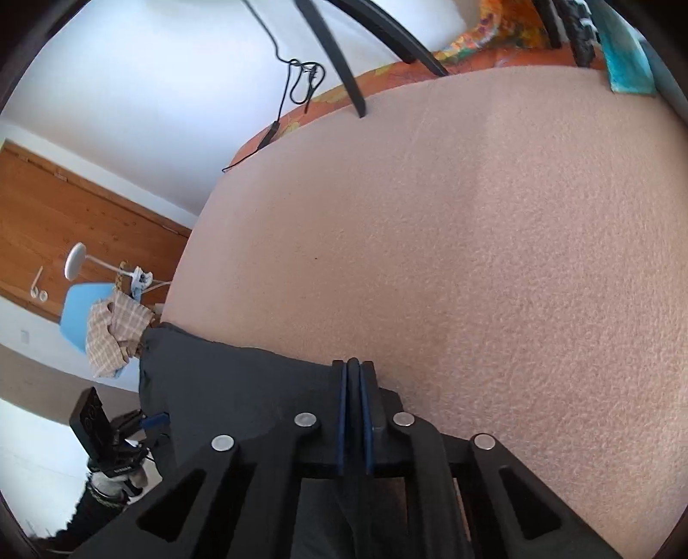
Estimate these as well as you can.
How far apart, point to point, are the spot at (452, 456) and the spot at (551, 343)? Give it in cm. 6.7 cm.
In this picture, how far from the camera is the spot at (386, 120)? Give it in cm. 19.2 cm.
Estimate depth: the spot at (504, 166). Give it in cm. 11.7 cm.
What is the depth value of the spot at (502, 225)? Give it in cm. 11.2 cm.
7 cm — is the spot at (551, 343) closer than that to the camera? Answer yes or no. No.
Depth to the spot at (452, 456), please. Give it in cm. 6.1 cm.
